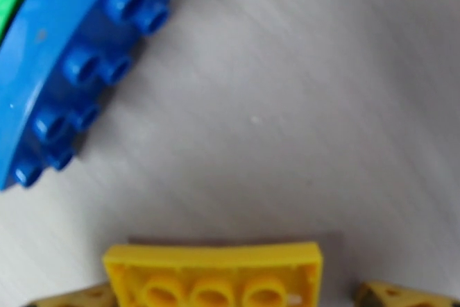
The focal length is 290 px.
If you had to nudge the blue brick located at (69, 91) out of the gripper's reach, which direction, left or right, in the camera frame would you nudge it?
left
Suppose you skip the yellow brick located at (213, 289) except when it is farther from the camera than the blue brick located at (69, 91). Do you skip the yellow brick located at (213, 289)?
no
Scanning the photo from the right edge inward, does the yellow brick located at (213, 289) show up later than the blue brick located at (69, 91)?
no
